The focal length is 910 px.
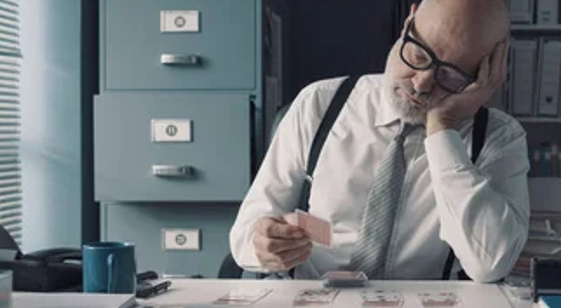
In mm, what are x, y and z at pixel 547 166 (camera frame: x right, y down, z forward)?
(1132, 53, 3787)

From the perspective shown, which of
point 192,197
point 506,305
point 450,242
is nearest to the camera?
point 506,305

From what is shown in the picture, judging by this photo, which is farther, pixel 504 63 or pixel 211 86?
pixel 211 86

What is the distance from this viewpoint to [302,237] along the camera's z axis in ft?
5.42

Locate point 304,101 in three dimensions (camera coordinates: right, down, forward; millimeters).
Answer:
(56, -125, 2168)

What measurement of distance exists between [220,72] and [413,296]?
166cm

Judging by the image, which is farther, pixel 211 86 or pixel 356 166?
pixel 211 86

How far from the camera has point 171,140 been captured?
2960 millimetres

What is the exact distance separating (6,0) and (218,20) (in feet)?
2.32

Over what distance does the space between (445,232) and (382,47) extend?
264 centimetres

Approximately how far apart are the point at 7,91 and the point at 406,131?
1.63m

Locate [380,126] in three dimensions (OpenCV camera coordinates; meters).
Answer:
(0.23, -0.06, 2.03)

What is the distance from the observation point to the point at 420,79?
1.88m

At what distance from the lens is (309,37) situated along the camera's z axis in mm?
4405

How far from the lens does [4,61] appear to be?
3.06 meters

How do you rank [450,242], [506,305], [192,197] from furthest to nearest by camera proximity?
[192,197] → [450,242] → [506,305]

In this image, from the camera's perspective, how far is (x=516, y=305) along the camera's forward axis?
1409 millimetres

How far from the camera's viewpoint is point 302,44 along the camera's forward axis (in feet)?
14.5

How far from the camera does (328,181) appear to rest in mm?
2034

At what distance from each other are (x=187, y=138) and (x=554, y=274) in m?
1.72

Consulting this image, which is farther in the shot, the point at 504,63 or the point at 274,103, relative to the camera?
the point at 274,103

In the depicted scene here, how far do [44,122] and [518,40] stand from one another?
198 centimetres

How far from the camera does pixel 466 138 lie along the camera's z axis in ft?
6.53
